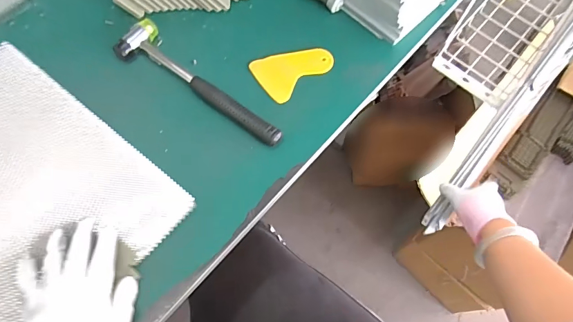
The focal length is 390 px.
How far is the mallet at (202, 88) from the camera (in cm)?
47.9
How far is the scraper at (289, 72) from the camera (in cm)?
50.7
